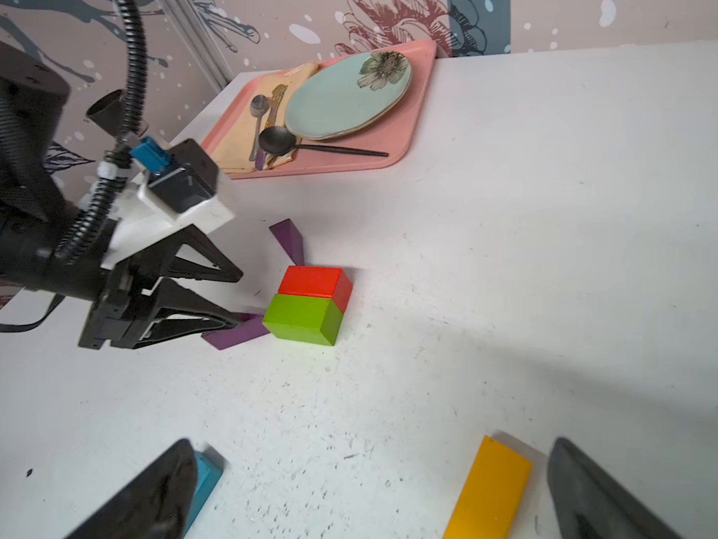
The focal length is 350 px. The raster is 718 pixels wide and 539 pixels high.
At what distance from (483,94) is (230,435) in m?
0.45

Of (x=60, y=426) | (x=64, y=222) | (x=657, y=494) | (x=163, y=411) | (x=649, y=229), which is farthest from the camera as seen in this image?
(x=60, y=426)

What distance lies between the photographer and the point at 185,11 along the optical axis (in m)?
0.71

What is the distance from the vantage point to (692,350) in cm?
21.8

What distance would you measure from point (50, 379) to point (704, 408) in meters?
0.60

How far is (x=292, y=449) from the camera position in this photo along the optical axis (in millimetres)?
276

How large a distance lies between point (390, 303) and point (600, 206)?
197mm

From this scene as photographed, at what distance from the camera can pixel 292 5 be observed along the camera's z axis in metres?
0.60

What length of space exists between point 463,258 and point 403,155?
0.17 metres

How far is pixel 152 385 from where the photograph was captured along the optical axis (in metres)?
0.36

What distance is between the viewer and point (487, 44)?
0.50 meters

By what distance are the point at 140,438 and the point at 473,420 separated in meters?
0.29

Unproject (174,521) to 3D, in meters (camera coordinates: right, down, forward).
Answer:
(-0.045, 0.057, 0.090)

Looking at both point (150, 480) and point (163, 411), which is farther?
point (163, 411)

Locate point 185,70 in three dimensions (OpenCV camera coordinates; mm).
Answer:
(-374, -402, 762)

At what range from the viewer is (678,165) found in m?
0.29

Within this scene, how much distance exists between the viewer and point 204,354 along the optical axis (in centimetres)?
36.0

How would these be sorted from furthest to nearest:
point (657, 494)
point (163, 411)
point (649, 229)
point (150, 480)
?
point (163, 411)
point (649, 229)
point (657, 494)
point (150, 480)

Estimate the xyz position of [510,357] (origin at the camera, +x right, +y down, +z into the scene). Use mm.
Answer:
(111, 59, 255)

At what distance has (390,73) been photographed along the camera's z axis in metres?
0.51

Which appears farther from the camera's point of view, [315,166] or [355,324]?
[315,166]

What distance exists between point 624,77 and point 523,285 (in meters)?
0.27

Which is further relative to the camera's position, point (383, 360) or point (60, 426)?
point (60, 426)
